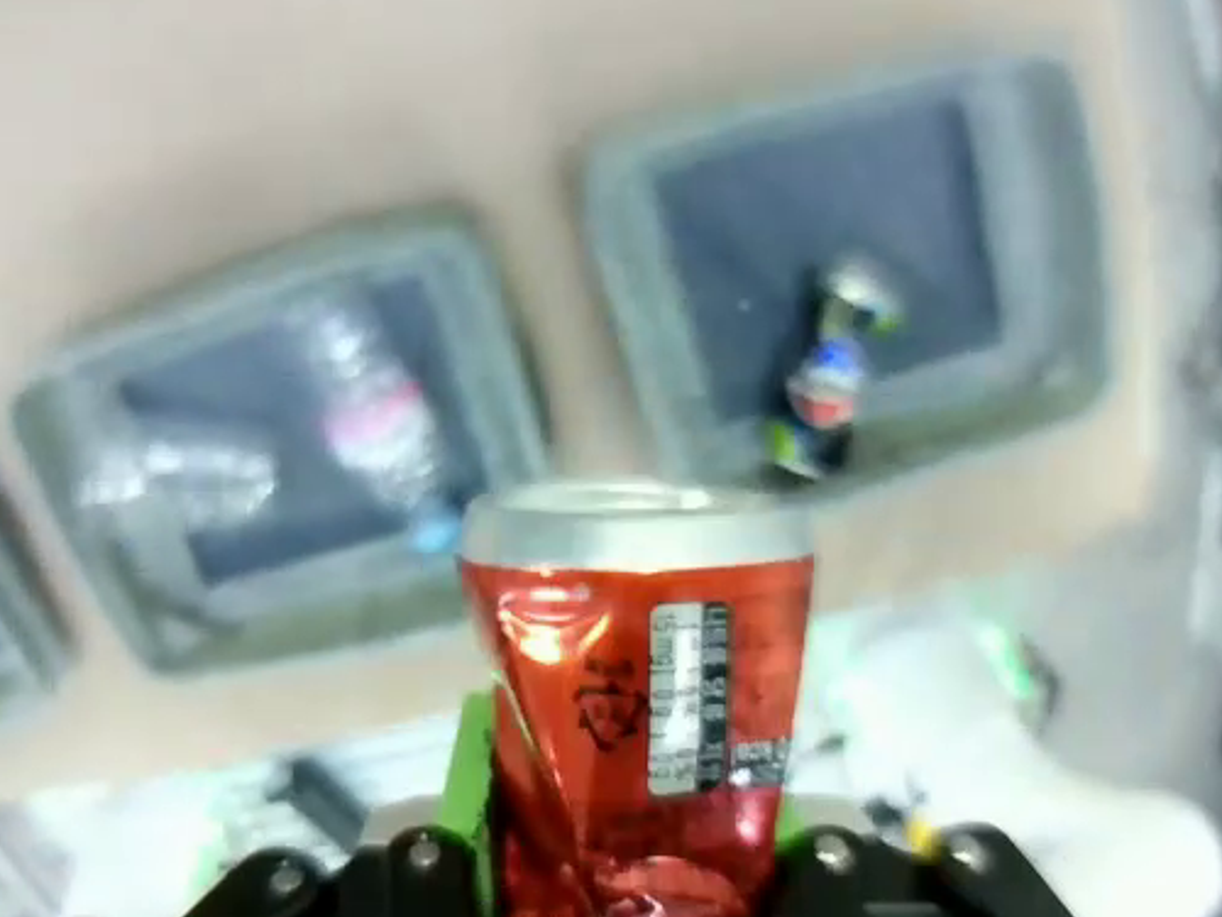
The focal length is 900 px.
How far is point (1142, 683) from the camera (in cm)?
184.1
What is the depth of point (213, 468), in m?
0.545
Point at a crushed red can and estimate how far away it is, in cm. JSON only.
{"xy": [641, 605], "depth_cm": 10.1}
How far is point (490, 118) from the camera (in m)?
0.465
